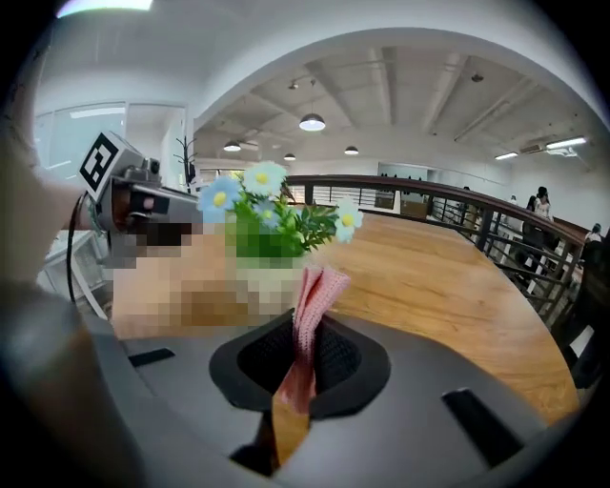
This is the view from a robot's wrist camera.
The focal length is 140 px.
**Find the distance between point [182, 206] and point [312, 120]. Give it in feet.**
9.8

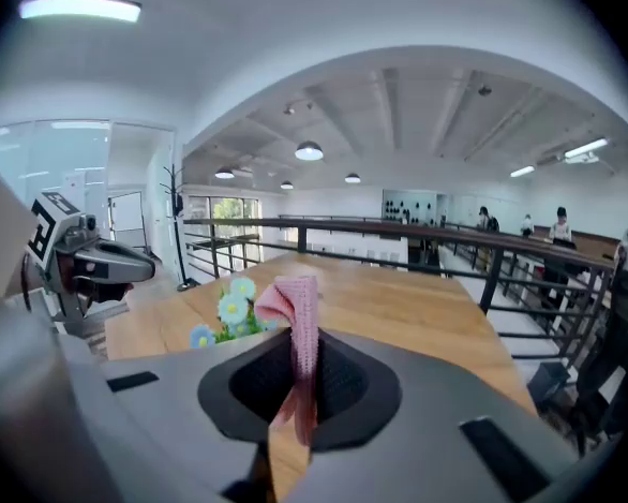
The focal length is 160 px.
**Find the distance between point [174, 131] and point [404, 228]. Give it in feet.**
9.8

